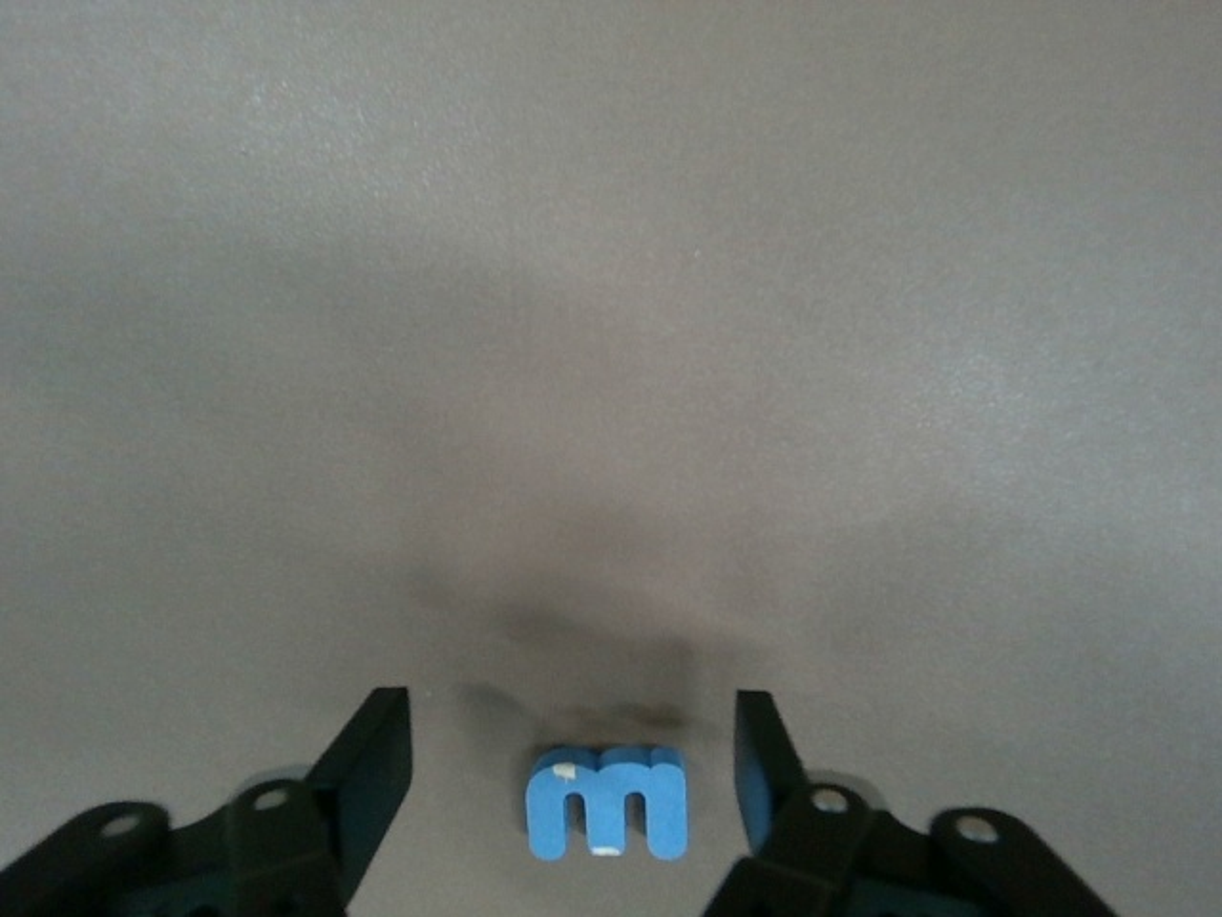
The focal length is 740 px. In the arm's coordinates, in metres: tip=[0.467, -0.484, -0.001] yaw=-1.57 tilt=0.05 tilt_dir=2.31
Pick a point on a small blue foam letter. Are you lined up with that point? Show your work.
Small blue foam letter: pixel (606, 803)
Spot straight below the gripper: (571, 740)
Error right in the image ≈ 0.008 m
Error up in the image ≈ -0.011 m
Image right, in the arm's axes = (cos(yaw), sin(yaw)) = (cos(-1.57), sin(-1.57)) = (0.001, -1.000)
Image up, in the arm's axes = (-sin(yaw), cos(yaw)) = (1.000, 0.001)
Move = error right × image right + error up × image up = 0.008 × (0.001, -1.000) + (-0.011) × (1.000, 0.001) = (-0.011, -0.008) m
Target = tip + move = (0.467, -0.484) + (-0.011, -0.008) = (0.456, -0.492) m
Distance to move = √((-0.011)² + (-0.008)²) = 0.014 m
Lined up (within 0.02 m)? 0.014 < 0.02, so yes
